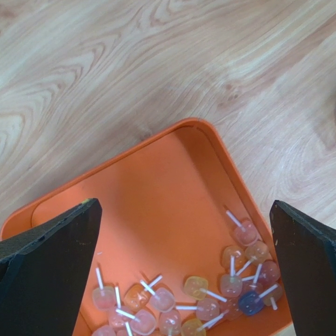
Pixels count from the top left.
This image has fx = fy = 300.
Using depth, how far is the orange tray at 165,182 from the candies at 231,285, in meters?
0.114 meters
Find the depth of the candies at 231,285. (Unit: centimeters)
27.9 centimeters
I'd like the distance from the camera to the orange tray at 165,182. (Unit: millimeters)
288 millimeters
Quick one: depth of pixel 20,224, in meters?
0.256 meters
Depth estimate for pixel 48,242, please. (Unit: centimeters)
9.6 centimeters
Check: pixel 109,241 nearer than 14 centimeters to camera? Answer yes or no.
no
